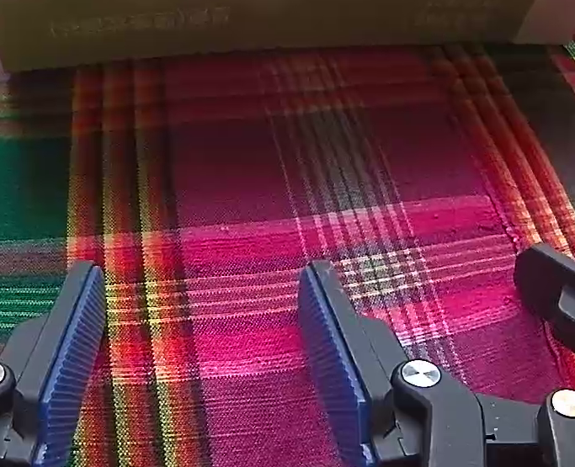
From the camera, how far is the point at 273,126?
6.27 inches

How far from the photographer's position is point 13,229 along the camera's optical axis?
0.129 m

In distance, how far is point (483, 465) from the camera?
0.065m

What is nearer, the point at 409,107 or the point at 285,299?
the point at 285,299

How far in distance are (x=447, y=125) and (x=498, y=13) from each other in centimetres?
5.4

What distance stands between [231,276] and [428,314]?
0.173 ft

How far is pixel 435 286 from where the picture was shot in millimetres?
139

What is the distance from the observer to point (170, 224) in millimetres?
137

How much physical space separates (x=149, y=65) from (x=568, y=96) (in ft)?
0.548

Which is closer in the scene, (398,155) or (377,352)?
(377,352)

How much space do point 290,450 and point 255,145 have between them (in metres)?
0.088

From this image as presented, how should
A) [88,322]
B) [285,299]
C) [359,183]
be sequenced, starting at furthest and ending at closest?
[359,183] > [285,299] > [88,322]

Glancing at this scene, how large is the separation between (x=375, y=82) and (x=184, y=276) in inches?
3.77

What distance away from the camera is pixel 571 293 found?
118 mm

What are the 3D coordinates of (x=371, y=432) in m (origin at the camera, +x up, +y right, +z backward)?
(-0.032, 0.014, -0.077)

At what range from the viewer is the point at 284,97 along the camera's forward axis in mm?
165

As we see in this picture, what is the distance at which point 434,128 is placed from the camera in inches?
6.62

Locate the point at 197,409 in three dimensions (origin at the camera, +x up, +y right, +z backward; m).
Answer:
(-0.041, -0.019, -0.115)

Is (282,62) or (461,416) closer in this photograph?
(461,416)

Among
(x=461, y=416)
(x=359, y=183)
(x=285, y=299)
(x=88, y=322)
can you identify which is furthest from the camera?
(x=359, y=183)

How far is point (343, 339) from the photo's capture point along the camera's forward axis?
0.094 m

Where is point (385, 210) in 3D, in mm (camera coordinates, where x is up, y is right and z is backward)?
(6, 29, -149)
